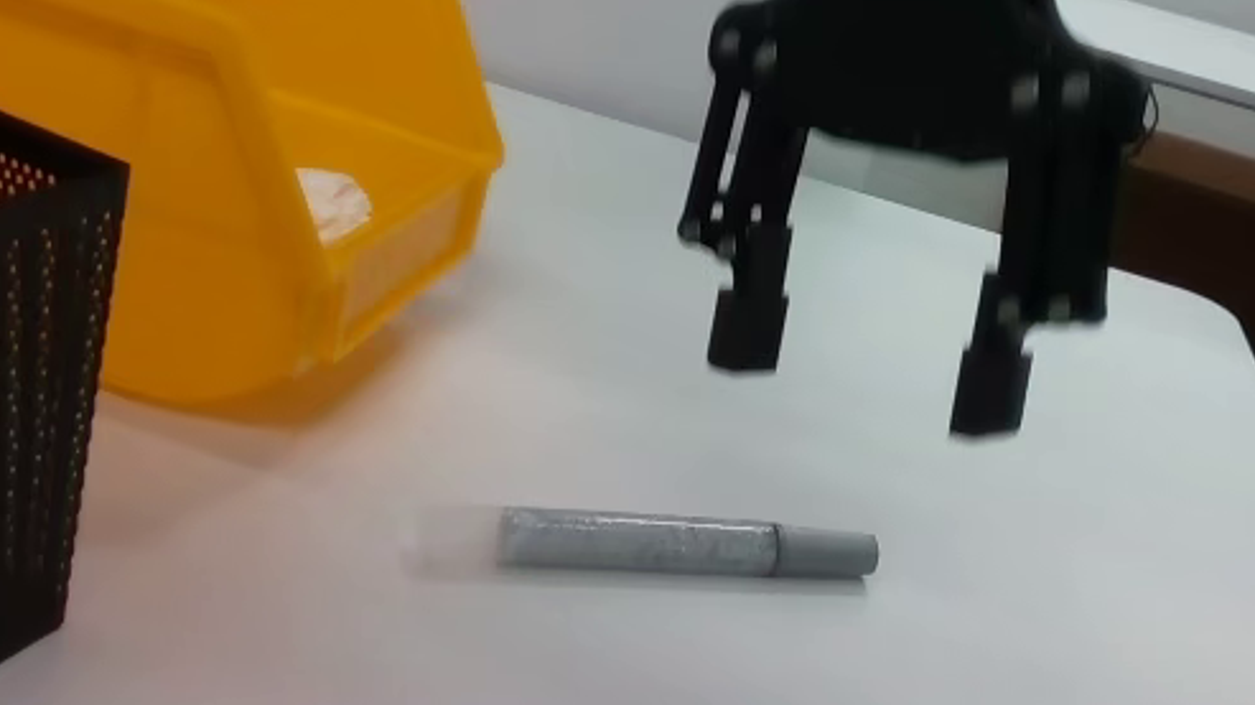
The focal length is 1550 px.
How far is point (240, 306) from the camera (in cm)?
41.5
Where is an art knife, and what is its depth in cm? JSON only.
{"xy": [686, 540], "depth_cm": 42.1}
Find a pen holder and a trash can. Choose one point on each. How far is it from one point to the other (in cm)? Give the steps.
Pen holder: pixel (31, 400), depth: about 30.3 cm
Trash can: pixel (199, 143), depth: about 40.1 cm
Difference in the image plane: about 5.2 cm
Depth difference = 40.1 - 30.3 = 9.8 cm
Straight-line distance = sqrt(difference in the image plane^2 + depth difference^2) = sqrt(5.2^2 + 9.8^2) = 11.1 cm
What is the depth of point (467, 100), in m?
0.524
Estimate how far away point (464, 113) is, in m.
0.525
